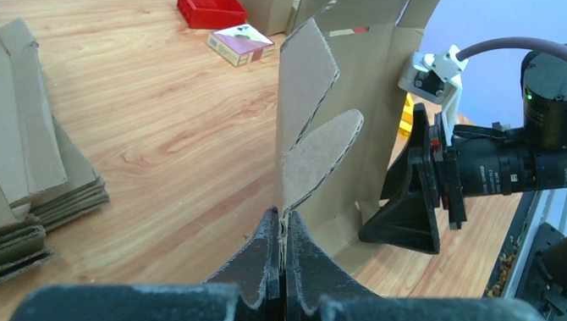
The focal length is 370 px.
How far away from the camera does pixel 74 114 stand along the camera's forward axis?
0.392 metres

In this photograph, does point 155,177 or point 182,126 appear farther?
point 182,126

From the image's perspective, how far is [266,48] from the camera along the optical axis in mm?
597

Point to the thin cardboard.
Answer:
(319, 112)

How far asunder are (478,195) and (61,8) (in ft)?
1.865

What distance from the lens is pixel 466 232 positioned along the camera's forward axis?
1.568 ft

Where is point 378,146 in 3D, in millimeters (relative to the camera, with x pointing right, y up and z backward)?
(95, 13, -365)

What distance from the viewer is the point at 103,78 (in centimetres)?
44.5

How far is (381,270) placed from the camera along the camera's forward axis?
15.25 inches

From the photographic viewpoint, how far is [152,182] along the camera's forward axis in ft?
1.201

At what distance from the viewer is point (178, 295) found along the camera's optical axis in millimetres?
34

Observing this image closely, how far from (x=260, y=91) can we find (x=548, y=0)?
51.8cm

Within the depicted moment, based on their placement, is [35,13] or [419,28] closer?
[419,28]

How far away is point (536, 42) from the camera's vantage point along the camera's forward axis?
0.254 metres

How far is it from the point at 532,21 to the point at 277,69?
46.2 centimetres

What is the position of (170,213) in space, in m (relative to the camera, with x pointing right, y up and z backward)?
(-0.108, -0.051, -0.349)

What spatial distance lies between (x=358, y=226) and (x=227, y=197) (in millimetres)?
144

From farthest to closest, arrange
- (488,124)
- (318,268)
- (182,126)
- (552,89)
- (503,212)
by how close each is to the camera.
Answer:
(488,124) → (503,212) → (182,126) → (552,89) → (318,268)
